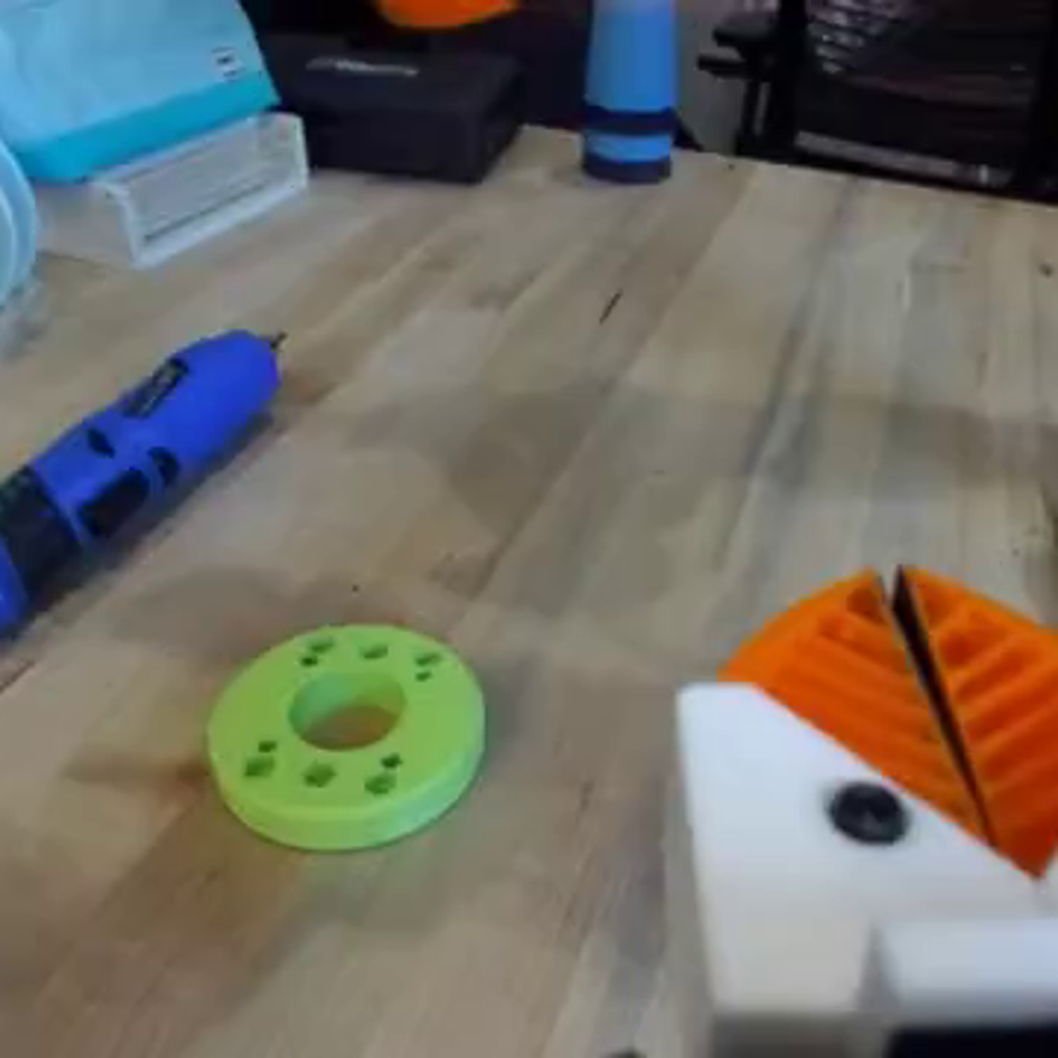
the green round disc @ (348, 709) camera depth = 374 millimetres
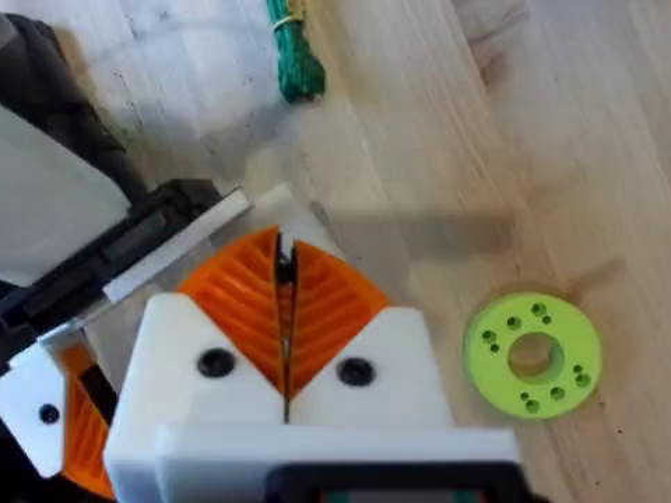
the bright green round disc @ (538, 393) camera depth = 358 millimetres
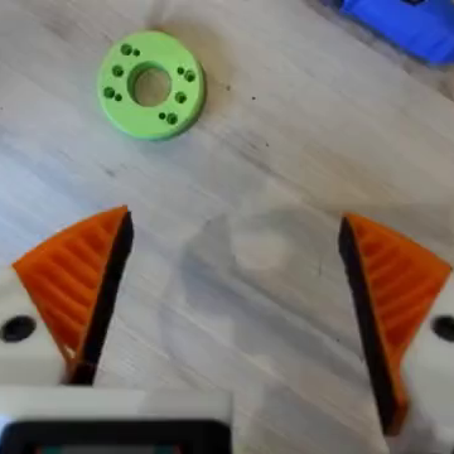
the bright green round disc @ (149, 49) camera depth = 384 millimetres
